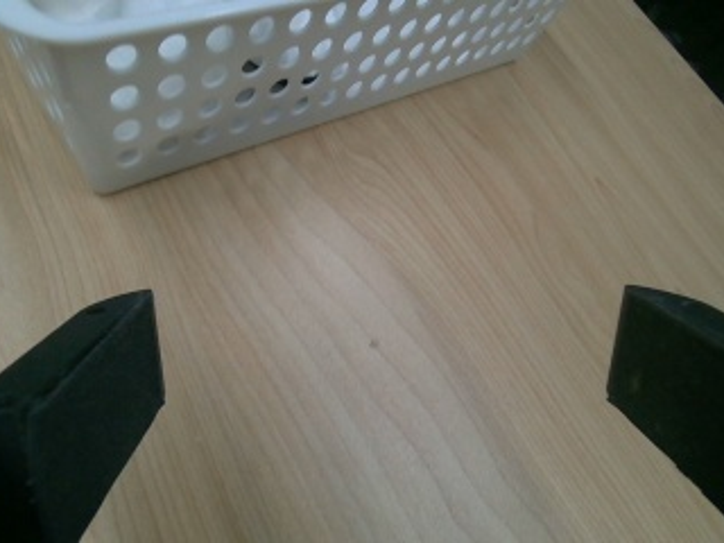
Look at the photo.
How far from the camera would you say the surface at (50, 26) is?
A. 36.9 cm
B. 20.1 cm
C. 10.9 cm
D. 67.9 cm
C
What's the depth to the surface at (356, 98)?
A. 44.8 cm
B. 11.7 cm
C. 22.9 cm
C
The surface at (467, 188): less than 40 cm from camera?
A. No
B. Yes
B
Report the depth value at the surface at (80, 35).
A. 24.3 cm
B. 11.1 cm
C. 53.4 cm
B
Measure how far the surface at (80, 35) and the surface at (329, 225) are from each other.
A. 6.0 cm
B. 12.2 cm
B
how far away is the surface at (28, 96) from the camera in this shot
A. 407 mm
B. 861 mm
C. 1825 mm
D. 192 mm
D
